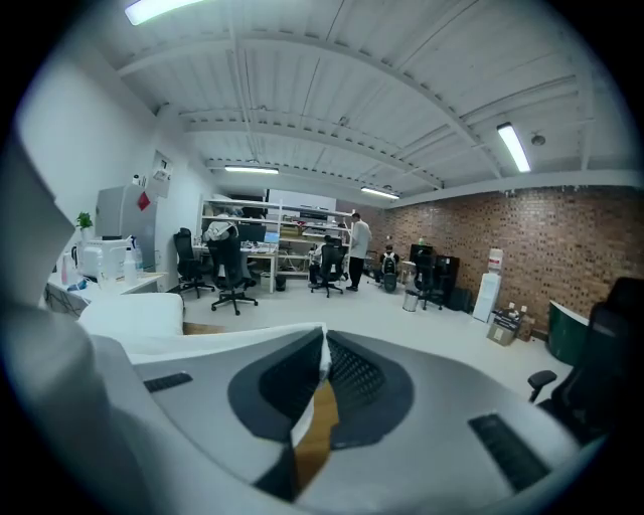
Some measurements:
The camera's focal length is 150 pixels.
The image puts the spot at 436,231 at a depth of 11 feet.
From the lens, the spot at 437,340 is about 5 feet away.
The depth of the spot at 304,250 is 13 feet.
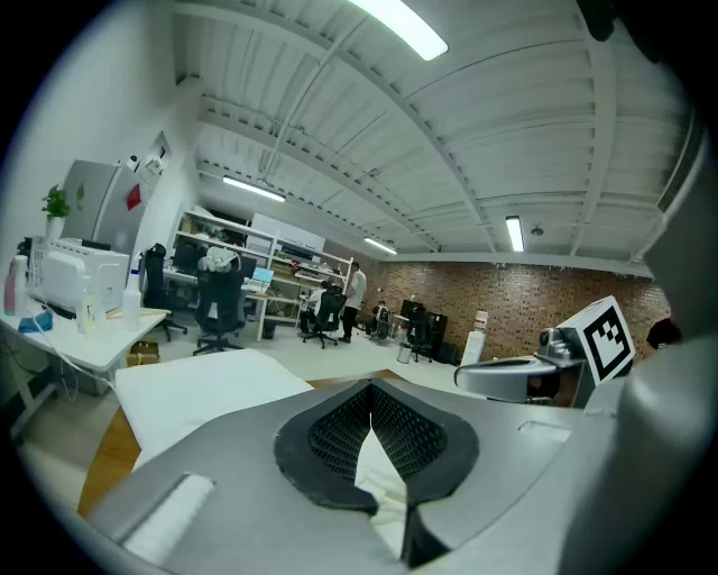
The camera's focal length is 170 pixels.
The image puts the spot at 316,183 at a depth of 9 feet.
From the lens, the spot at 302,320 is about 10 feet away.
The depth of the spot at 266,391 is 1 foot.
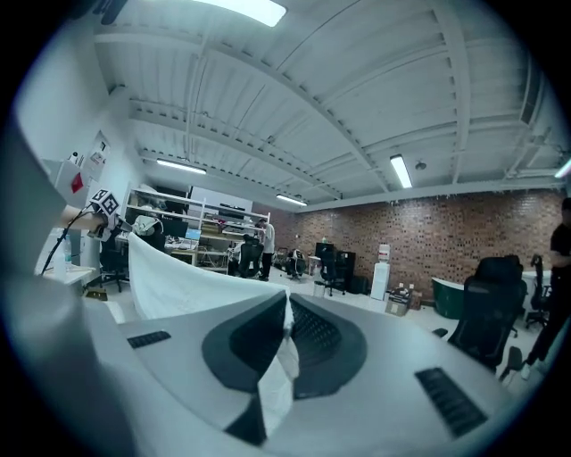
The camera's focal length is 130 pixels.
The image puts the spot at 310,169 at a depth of 10 feet.
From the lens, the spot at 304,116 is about 5 feet away.
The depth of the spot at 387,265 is 8 feet.
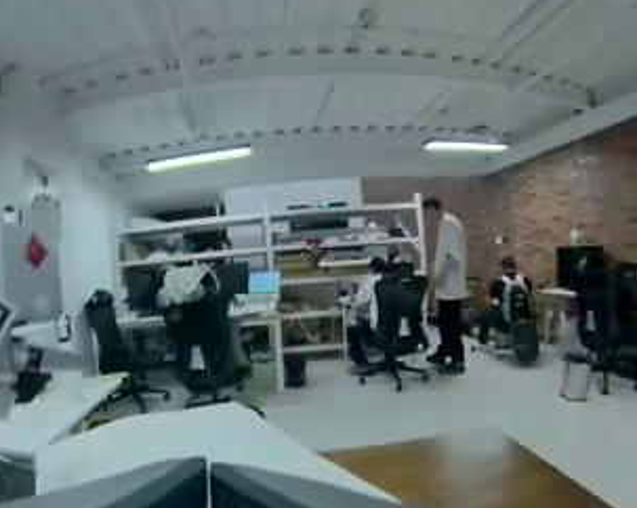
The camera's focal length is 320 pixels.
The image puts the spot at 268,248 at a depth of 12 feet.
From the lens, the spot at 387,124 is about 13 feet away.
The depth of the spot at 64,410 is 2 feet.
